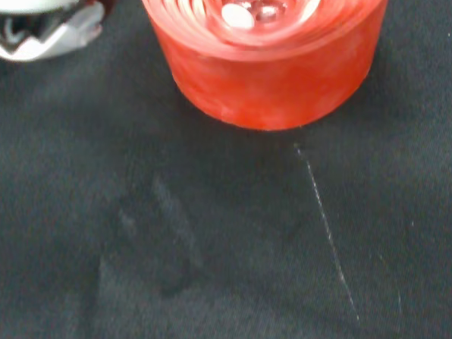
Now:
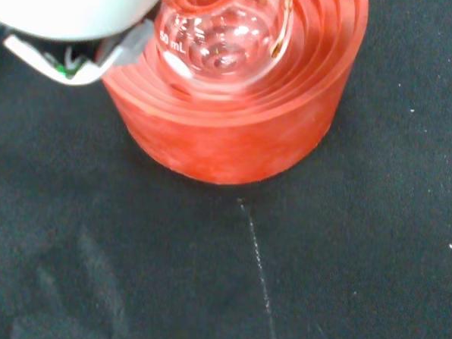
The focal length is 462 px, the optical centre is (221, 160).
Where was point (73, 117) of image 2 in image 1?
[131, 82]
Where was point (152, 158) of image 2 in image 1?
[204, 113]
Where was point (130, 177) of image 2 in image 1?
[185, 130]
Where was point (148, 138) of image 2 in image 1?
[202, 88]
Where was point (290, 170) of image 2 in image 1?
[334, 115]
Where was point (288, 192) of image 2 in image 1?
[333, 135]
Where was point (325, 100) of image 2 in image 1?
[366, 35]
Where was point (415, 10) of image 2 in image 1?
out of view
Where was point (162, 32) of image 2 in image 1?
out of view
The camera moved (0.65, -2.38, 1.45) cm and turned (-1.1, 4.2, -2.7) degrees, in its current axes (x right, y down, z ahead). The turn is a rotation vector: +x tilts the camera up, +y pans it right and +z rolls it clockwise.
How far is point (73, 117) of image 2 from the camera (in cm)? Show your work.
In image 1: (131, 82)
Lens distortion: small
Corrected for the turn = (131, 82) rotated by (1.1, -4.2, 2.7) degrees = (99, 66)
Disparity in y = 66 - 117 = -51 px
Pixels from centre = 66 - 160 = -94 px
Depth = (focal length * move down - pixels from centre * move ahead) / disparity = (462 * (-2.38) - (-94) * 1.45) / (-51) = (-1099.56 - (-136.3)) / (-51) = -963.26 / (-51) = 18.9 cm
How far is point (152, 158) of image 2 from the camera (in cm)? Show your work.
In image 1: (204, 113)
Lens distortion: small
Corrected for the turn = (204, 113) rotated by (1.1, -4.2, 2.7) degrees = (172, 102)
Disparity in y = 102 - 158 = -56 px
Pixels from centre = 102 - 160 = -58 px
Depth = (focal length * move down - pixels from centre * move ahead) / disparity = (462 * (-2.38) - (-58) * 1.45) / (-56) = (-1099.56 - (-84.1)) / (-56) = -1015.46 / (-56) = 18.1 cm
